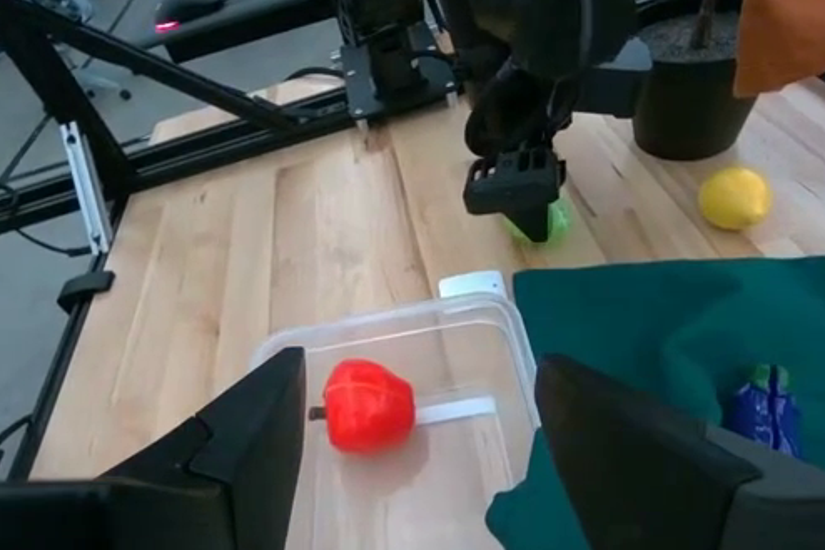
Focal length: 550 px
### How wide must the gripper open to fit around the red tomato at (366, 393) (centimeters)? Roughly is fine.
6 cm

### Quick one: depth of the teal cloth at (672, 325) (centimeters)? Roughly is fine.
35 cm

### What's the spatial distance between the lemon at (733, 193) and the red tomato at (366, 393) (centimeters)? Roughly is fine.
29 cm

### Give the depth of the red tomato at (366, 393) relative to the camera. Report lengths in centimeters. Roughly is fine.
33 cm

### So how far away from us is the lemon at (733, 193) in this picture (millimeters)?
380 mm

